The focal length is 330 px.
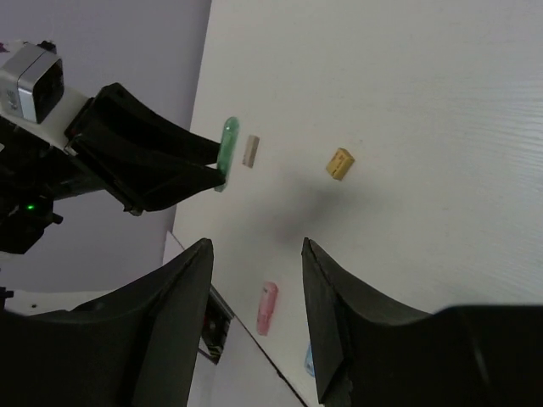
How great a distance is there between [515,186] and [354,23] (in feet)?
0.901

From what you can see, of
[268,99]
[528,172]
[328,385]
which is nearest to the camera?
[328,385]

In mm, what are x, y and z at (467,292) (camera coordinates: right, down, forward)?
(165, 71, 279)

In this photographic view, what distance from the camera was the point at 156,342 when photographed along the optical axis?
7.8 centimetres

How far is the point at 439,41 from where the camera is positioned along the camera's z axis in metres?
0.314

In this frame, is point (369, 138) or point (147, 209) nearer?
point (147, 209)

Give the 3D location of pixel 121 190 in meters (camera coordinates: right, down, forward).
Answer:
(-0.136, -0.016, 0.301)

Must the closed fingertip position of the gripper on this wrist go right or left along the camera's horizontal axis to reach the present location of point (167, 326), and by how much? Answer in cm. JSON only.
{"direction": "left", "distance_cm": 2.1}

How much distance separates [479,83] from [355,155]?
14.3 centimetres

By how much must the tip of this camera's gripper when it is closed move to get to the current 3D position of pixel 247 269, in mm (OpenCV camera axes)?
(-36, 88, 426)

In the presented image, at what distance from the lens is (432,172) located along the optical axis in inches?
12.27

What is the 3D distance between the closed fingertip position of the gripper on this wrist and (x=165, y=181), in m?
0.179

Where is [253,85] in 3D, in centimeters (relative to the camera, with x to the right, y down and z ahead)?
(-3.4, -22.3, 60.1)

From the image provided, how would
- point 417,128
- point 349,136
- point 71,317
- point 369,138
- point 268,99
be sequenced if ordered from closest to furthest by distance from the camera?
point 71,317
point 417,128
point 369,138
point 349,136
point 268,99

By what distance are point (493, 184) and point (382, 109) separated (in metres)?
0.143

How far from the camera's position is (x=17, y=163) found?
301 millimetres

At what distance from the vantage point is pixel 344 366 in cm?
6.8

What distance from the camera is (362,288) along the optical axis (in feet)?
0.295

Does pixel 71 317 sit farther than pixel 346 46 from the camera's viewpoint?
No

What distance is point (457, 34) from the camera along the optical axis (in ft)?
0.984

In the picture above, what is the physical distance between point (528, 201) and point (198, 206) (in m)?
0.641

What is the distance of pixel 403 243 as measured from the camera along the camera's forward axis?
0.332 metres

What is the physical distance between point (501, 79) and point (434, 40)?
0.081 meters

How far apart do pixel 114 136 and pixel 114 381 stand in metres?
0.252

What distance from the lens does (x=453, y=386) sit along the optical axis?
0.035 m

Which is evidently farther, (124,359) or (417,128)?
(417,128)

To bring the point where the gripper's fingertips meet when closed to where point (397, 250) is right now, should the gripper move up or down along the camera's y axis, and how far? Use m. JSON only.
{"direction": "down", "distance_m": 0.026}
